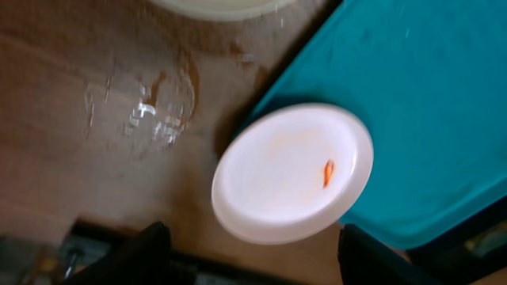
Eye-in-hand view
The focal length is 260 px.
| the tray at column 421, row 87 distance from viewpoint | 269 mm |
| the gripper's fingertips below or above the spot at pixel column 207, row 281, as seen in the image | above |
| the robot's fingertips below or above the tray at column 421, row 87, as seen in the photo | below |
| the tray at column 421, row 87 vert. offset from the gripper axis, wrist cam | 7 mm up |
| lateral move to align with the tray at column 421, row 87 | 176 mm to the right |
